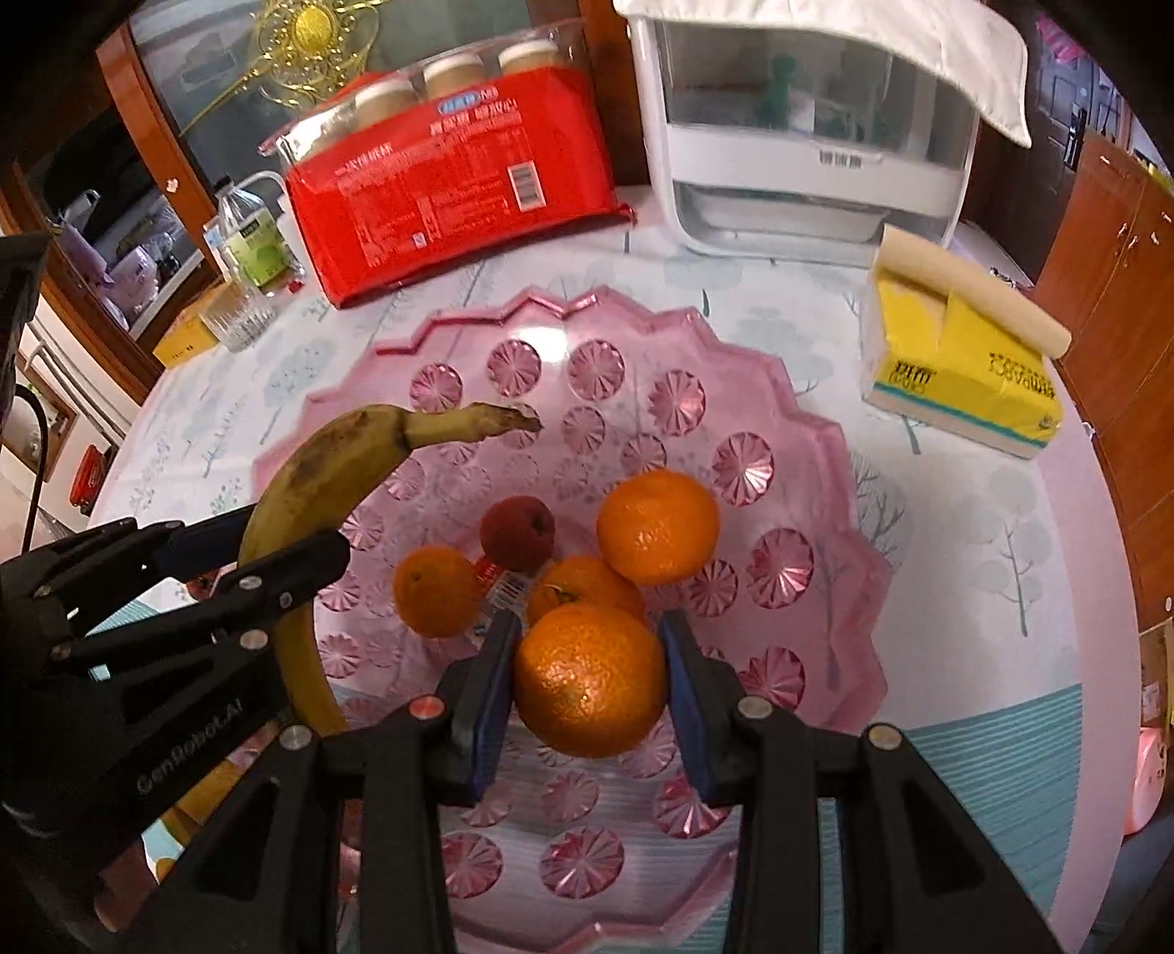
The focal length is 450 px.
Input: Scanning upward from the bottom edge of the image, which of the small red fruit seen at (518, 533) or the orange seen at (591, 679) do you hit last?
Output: the small red fruit
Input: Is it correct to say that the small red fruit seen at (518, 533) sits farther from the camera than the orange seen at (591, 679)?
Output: yes
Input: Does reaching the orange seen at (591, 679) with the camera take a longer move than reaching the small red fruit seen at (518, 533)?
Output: no
